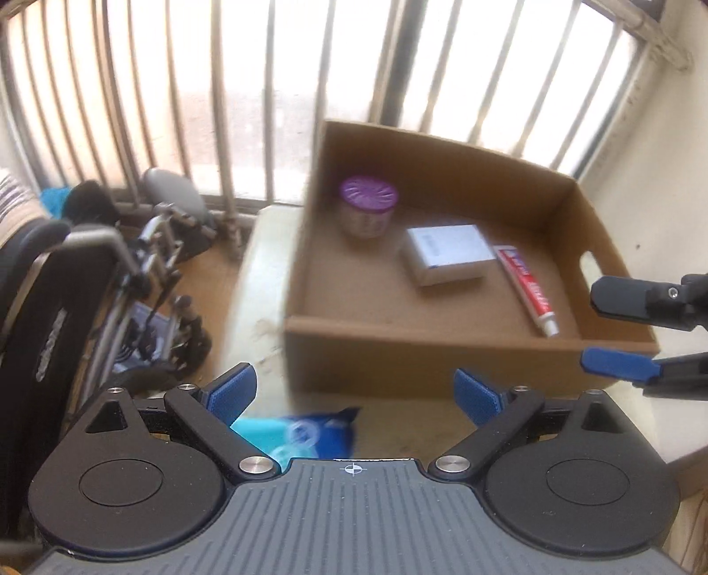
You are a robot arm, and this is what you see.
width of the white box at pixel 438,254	6.0 centimeters
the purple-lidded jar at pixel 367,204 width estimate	6.0 centimeters
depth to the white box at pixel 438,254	33.0 centimeters
